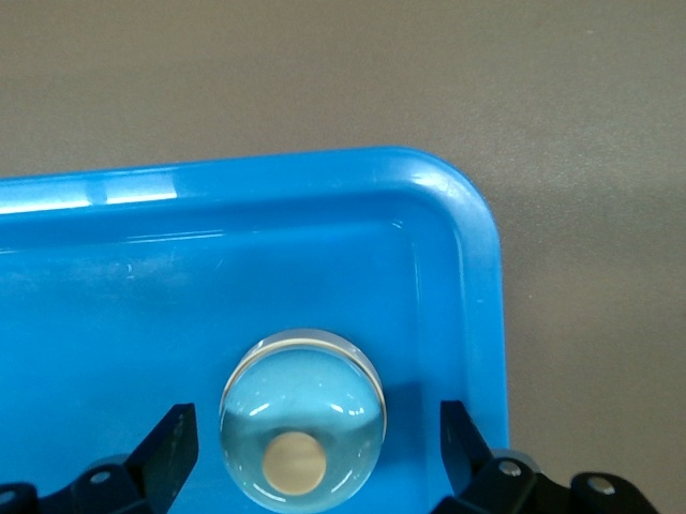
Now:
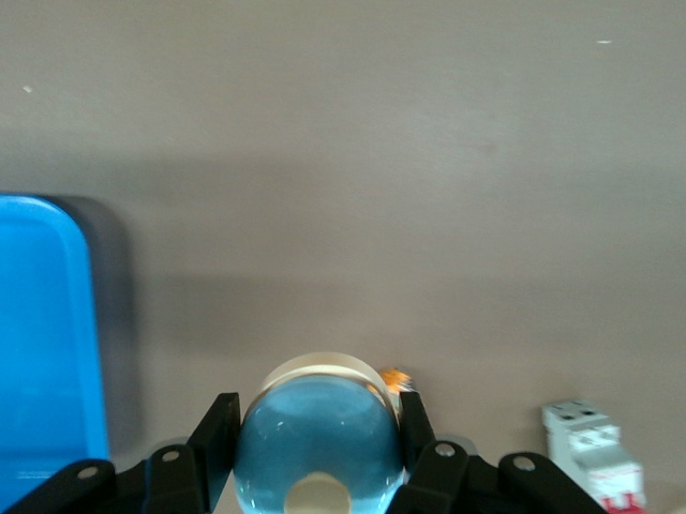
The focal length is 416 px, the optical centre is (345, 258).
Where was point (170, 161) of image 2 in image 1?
[589, 81]
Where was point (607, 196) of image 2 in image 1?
out of view
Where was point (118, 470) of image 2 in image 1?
on the gripper
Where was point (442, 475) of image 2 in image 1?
on the gripper
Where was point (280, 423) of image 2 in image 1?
moved
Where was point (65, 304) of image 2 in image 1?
[401, 376]
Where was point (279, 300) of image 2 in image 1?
out of view
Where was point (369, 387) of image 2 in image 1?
moved
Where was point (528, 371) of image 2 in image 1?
out of view
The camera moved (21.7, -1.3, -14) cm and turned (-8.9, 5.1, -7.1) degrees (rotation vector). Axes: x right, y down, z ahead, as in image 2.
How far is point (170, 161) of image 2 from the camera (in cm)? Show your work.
Same point in image 1: (589, 81)
Lens distortion: small
With the camera's turn undone = (589, 81) rotated by (8.9, -5.1, 7.1) degrees = (582, 42)
Parallax in x = 582 − 170 = 412 px
Pixels from centre = 582 − 345 = 237 px
Depth = (focal length × move right − pixels from centre × move ahead) / parallax = (416 × 21.7 − 237 × (-14)) / 412 = (9027.2 − (-3318)) / 412 = 12345.2 / 412 = 30.0 cm
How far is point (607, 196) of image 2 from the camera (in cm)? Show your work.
Same point in image 1: out of view, so can't triangulate
Estimated depth ≈ 32.3 cm
